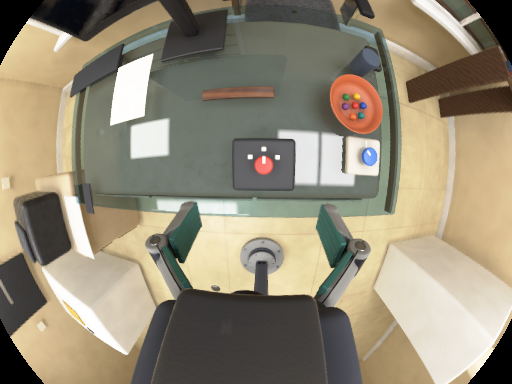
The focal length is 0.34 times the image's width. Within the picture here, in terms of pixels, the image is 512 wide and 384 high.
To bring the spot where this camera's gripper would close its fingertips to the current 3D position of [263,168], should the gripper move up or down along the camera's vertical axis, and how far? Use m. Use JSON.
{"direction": "up", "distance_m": 0.079}

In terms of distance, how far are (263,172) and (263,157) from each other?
3.9 cm

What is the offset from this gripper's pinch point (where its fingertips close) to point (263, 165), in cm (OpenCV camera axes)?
(1.7, -8.7, 30.4)

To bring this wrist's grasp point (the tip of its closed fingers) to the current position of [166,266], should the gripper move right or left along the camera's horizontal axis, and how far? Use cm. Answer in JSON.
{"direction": "left", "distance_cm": 4.8}

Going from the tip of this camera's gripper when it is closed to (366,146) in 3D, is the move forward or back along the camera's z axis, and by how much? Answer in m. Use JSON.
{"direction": "forward", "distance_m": 0.310}

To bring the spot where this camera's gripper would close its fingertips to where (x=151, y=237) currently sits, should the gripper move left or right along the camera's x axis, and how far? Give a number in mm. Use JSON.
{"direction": "left", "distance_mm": 67}

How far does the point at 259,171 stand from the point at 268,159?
1.53 inches

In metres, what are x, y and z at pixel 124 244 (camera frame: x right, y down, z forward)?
(-1.451, 0.579, 1.451)

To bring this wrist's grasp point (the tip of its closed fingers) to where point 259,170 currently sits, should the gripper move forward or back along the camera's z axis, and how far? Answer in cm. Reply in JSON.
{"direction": "forward", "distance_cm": 30.8}

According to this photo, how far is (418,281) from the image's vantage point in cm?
79.8

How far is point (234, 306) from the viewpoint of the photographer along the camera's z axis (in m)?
0.029

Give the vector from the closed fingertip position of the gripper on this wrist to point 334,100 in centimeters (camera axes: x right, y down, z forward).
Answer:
(23.6, -29.7, 30.0)

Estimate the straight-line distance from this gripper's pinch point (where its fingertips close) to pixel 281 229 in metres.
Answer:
1.231

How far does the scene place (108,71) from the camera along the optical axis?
0.421m

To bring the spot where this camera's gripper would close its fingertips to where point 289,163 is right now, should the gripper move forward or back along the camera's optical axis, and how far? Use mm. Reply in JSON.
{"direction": "forward", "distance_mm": 330}

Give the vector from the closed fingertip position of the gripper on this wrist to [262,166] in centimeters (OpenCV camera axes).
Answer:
(1.5, -8.4, 30.5)

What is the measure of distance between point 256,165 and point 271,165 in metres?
0.039

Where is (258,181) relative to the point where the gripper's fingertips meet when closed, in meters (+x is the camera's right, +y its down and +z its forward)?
(0.005, -0.048, 0.344)

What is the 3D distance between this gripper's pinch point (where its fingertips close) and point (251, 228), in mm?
1222

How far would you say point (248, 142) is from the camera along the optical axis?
45.8cm
